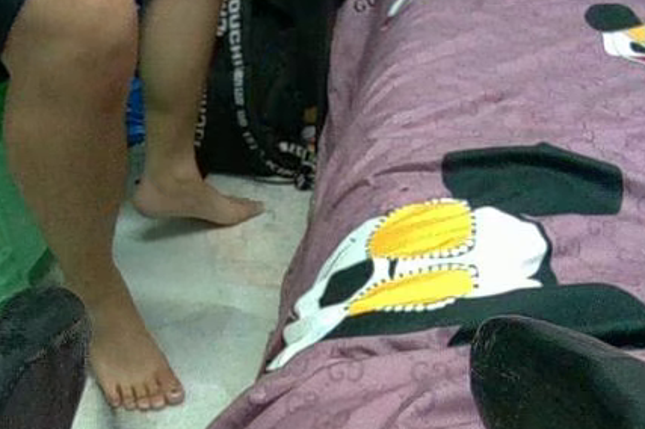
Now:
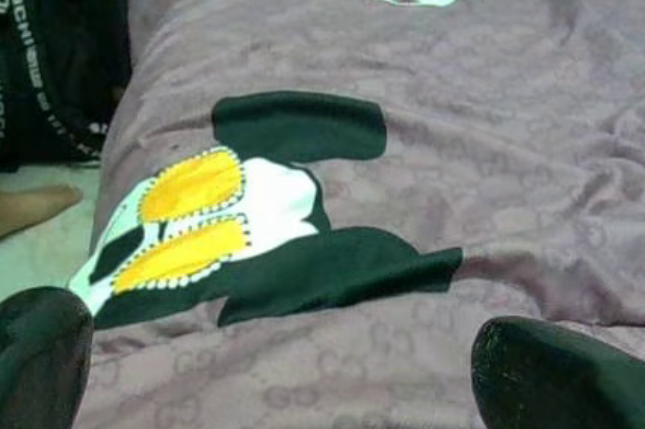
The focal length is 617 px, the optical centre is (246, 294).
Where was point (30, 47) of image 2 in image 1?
[239, 68]
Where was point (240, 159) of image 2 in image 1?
[471, 207]
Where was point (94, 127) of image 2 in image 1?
[283, 146]
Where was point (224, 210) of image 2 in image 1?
[454, 258]
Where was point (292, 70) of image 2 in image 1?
[524, 121]
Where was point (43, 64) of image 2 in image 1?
[247, 84]
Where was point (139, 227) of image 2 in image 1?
[368, 261]
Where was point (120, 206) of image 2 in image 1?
[348, 238]
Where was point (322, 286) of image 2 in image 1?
hidden
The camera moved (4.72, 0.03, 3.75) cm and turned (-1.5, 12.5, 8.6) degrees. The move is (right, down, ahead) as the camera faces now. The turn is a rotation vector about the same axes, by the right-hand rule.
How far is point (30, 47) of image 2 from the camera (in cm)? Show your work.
Match in image 1: (239, 68)
Lens distortion: small
Without the rotation = (239, 68) rotated by (1.5, -12.5, -8.6) degrees = (65, 56)
Shift in x = 65 - 30 = 35 px
Pixels from centre = 65 - 246 = -181 px
Depth = (focal length * move right - pixels from centre * move ahead) / shift = (617 * 4.72 - (-181) * 3.75) / 35 = (2912.24 - (-678.75)) / 35 = 3590.99 / 35 = 102.6 cm
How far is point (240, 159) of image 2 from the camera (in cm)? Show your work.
Match in image 1: (471, 207)
Lens distortion: small
Without the rotation = (471, 207) rotated by (1.5, -12.5, -8.6) degrees = (313, 174)
Shift in x = 313 - 240 = 73 px
Pixels from centre = 313 - 246 = 67 px
Depth = (focal length * move right - pixels from centre * move ahead) / shift = (617 * 4.72 - 67 * 3.75) / 73 = (2912.24 - 251.25) / 73 = 2660.99 / 73 = 36.5 cm
